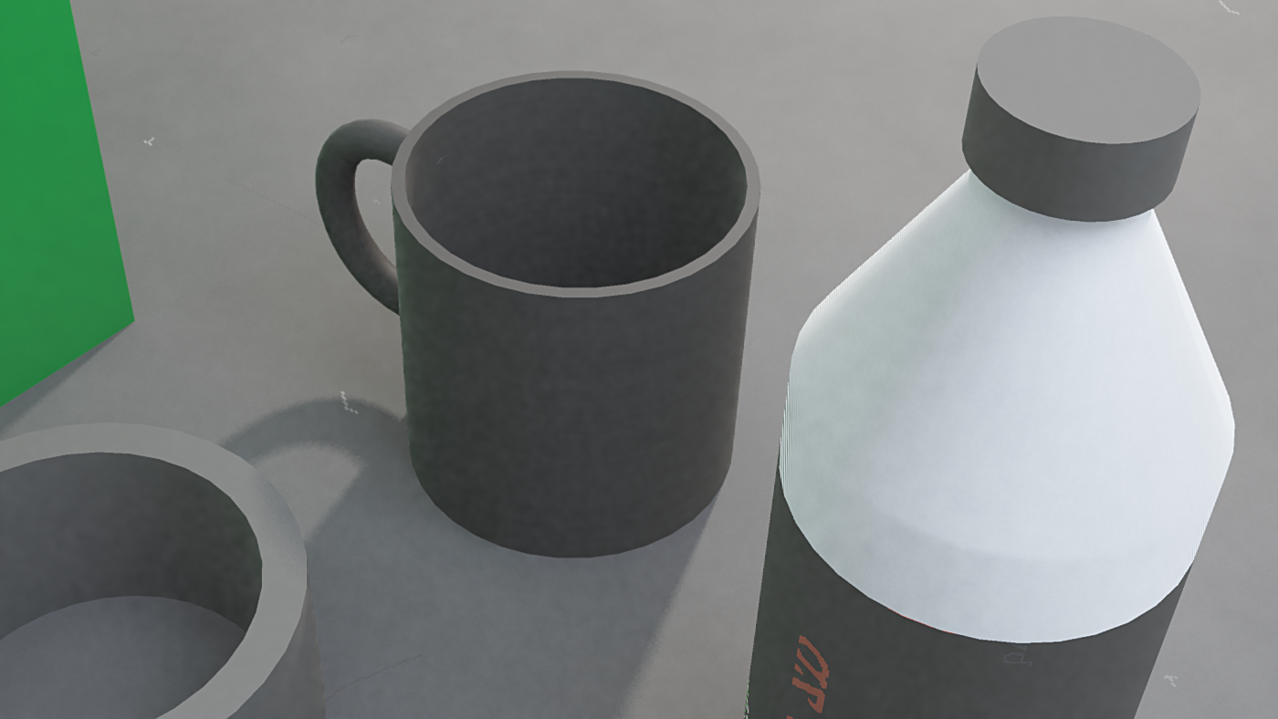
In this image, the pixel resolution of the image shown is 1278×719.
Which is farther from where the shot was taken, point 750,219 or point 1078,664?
point 750,219

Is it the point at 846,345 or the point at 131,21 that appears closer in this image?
the point at 846,345

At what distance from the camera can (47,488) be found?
39.3 centimetres

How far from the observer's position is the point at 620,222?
0.465 meters

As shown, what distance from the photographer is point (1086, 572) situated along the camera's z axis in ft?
0.869

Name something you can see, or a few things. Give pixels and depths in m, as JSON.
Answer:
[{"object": "mug", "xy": [553, 368], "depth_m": 0.393}]

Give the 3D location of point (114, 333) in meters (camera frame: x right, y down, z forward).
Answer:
(-0.140, -0.007, 0.486)

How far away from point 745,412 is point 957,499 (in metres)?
0.213

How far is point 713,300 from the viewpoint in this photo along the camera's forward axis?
1.303 feet

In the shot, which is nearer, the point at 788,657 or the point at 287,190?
the point at 788,657

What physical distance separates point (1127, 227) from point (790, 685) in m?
0.105

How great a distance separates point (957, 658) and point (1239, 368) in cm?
24.6

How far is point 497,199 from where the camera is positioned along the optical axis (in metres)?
0.455

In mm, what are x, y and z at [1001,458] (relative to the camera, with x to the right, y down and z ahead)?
(52, 14, 259)

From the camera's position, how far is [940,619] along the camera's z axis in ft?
0.901

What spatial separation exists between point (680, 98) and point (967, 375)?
0.620 ft

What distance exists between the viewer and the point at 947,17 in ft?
2.019

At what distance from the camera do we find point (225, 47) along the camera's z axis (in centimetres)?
58.6
